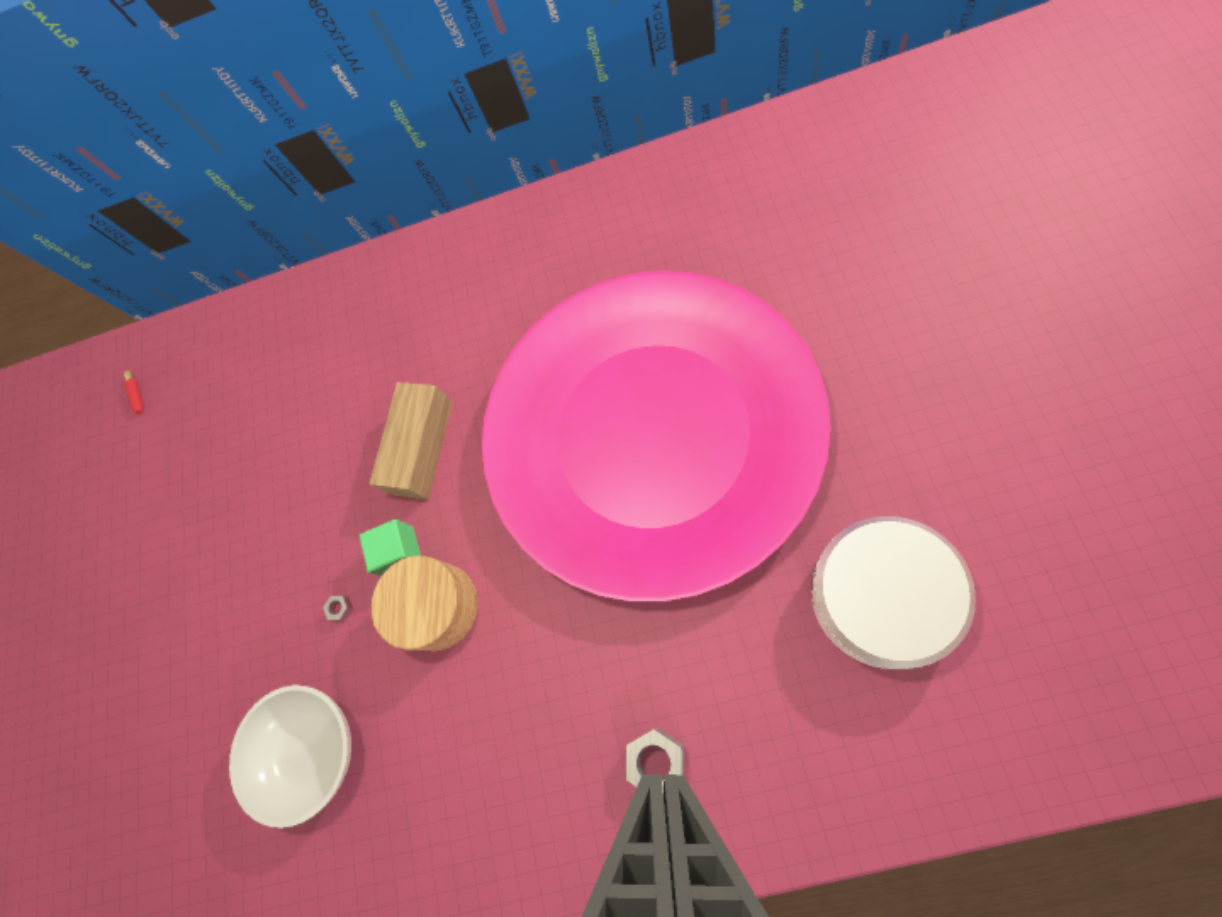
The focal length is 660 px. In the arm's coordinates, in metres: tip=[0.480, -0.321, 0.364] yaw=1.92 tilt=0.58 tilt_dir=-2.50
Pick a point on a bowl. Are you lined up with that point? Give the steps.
Bowl: at (289, 756)
Where the gripper would land: (717, 719)
Error right in the image ~ -0.282 m
Error up in the image ~ -0.031 m
Image right, in the arm's axes = (cos(yaw), sin(yaw)) = (cos(1.92), sin(1.92)) = (-0.342, 0.940)
Image up, in the arm's axes = (-sin(yaw), cos(yaw)) = (-0.940, -0.342)
Move = error right * image right + error up * image up = -0.282 * (-0.342, 0.940) + (-0.031) * (-0.940, -0.342) = (0.126, -0.254) m
New position = tip + move = (0.480, -0.321) + (0.126, -0.254) = (0.606, -0.575) m
Distance to move = sqrt(0.126**2 + (-0.254)**2) = 0.284 m
Lined up (within 0.02 m)? 0.284 >= 0.02, so no
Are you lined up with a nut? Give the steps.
Nut: at (654, 739)
Where the gripper would land: (717, 719)
Error right in the image ~ -0.036 m
Error up in the image ~ -0.011 m
Image right, in the arm's axes = (cos(yaw), sin(yaw)) = (cos(1.92), sin(1.92)) = (-0.342, 0.940)
Image up, in the arm's axes = (-sin(yaw), cos(yaw)) = (-0.940, -0.342)
Move = error right * image right + error up * image up = -0.036 * (-0.342, 0.940) + (-0.011) * (-0.940, -0.342) = (0.023, -0.030) m
New position = tip + move = (0.480, -0.321) + (0.023, -0.030) = (0.503, -0.351) m
Distance to move = sqrt(0.023**2 + (-0.030)**2) = 0.038 m
Lined up (within 0.02 m)? 0.038 >= 0.02, so no
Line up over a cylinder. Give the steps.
Cylinder: at (423, 605)
Where the gripper would land: (717, 719)
Error right in the image ~ -0.180 m
Error up in the image ~ 0.063 m
Image right, in the arm's axes = (cos(yaw), sin(yaw)) = (cos(1.92), sin(1.92)) = (-0.342, 0.940)
Image up, in the arm's axes = (-sin(yaw), cos(yaw)) = (-0.940, -0.342)
Move = error right * image right + error up * image up = -0.180 * (-0.342, 0.940) + 0.063 * (-0.940, -0.342) = (0.002, -0.191) m
New position = tip + move = (0.480, -0.321) + (0.002, -0.191) = (0.482, -0.512) m
Distance to move = sqrt(0.002**2 + (-0.191)**2) = 0.191 m
Lined up already (within 0.02 m)? 0.191 >= 0.02, so no
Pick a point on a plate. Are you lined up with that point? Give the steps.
Plate: at (655, 435)
Where the gripper would land: (717, 719)
Error right in the image ~ -0.036 m
Error up in the image ~ 0.182 m
Image right, in the arm's axes = (cos(yaw), sin(yaw)) = (cos(1.92), sin(1.92)) = (-0.342, 0.940)
Image up, in the arm's axes = (-sin(yaw), cos(yaw)) = (-0.940, -0.342)
Move = error right * image right + error up * image up = -0.036 * (-0.342, 0.940) + 0.182 * (-0.940, -0.342) = (-0.159, -0.096) m
New position = tip + move = (0.480, -0.321) + (-0.159, -0.096) = (0.321, -0.417) m
Distance to move = sqrt((-0.159)**2 + (-0.096)**2) = 0.186 m
Lined up (within 0.02 m)? 0.186 >= 0.02, so no
